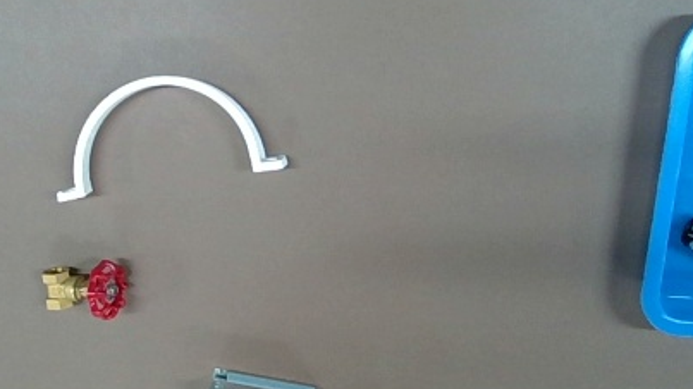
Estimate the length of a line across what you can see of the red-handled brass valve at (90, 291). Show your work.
True span ≈ 7.4 cm
Edges: (46, 298), (126, 287)
Apparent span = √((126 − 46)² + (298 − 287)²) = 81 px
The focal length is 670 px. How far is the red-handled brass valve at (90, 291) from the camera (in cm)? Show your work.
Distance from the camera = focal length × true span / apparent span = 670 × 7.4 / 81 = 61.2 cm
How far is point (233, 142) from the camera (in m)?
0.577
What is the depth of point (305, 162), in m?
0.576
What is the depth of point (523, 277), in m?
0.582
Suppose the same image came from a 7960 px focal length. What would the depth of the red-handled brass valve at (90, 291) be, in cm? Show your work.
Distance from the camera = focal length × true span / apparent span = 7960 × 7.4 / 81 = 727.2 cm
